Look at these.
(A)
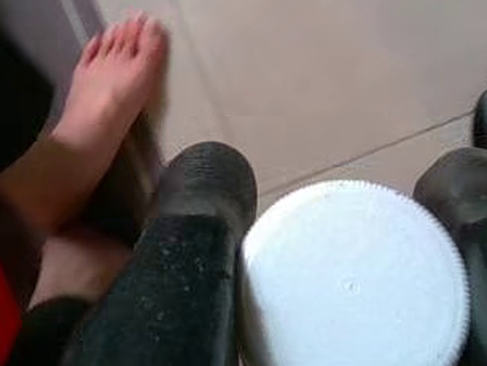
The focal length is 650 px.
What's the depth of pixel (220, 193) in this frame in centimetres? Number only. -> 8
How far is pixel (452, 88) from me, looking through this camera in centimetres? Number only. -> 61
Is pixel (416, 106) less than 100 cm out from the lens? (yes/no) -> yes
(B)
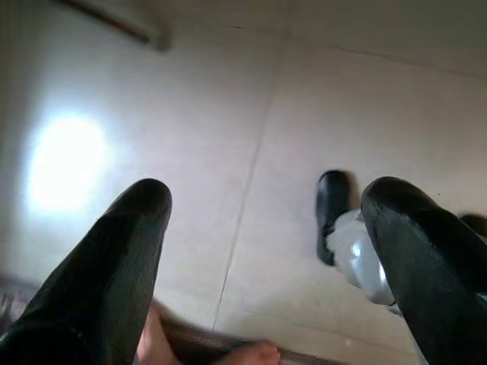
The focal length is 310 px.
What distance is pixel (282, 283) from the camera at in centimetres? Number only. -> 66
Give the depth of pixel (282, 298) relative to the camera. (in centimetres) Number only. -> 66
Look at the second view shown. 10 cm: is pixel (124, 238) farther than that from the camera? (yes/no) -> no
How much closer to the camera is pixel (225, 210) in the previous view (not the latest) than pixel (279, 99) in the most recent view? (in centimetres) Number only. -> 56
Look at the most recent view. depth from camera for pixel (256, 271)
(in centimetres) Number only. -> 66
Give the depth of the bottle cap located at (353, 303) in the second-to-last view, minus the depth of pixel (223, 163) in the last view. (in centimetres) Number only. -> -59
